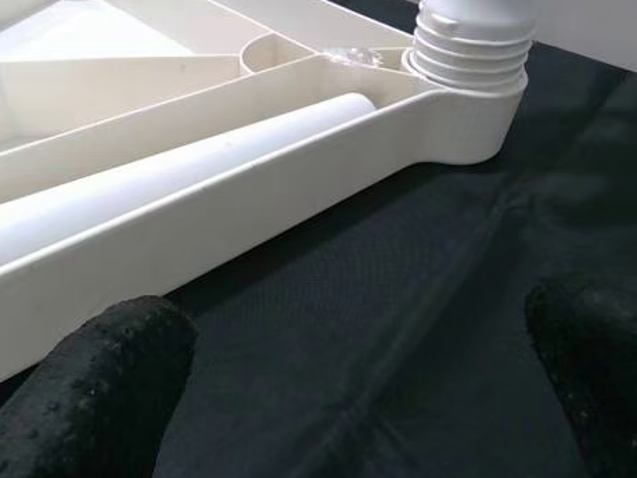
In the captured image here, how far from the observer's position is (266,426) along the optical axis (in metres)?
0.166

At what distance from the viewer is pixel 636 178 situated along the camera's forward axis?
0.285 meters

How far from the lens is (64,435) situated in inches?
2.34

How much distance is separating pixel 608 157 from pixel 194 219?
229 millimetres

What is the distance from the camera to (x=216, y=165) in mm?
210

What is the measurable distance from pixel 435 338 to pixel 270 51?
0.182 meters

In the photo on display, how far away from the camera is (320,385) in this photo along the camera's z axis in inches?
6.97

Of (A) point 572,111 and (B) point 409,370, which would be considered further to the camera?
(A) point 572,111

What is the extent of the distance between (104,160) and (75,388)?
169mm

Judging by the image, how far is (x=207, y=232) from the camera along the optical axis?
201mm

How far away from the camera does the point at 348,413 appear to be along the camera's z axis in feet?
0.556

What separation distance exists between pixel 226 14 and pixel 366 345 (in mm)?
236

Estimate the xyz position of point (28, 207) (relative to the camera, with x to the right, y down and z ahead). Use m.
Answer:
(-0.089, -0.010, 0.173)

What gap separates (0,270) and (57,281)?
0.056 feet

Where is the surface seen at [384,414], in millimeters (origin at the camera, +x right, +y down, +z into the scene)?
(20, 54, 170)

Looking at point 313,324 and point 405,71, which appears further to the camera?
point 405,71

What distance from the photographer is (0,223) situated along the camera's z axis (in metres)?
0.165

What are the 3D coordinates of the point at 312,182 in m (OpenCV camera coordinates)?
(-0.003, -0.023, 0.228)

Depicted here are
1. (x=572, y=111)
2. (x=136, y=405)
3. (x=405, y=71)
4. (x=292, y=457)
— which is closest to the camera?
(x=136, y=405)

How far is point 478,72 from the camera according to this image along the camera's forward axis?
10.17 inches

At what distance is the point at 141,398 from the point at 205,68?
0.739 ft

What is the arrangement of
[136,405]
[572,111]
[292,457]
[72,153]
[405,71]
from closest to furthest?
[136,405] < [292,457] < [72,153] < [405,71] < [572,111]

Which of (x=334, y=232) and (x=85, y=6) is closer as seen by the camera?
(x=334, y=232)
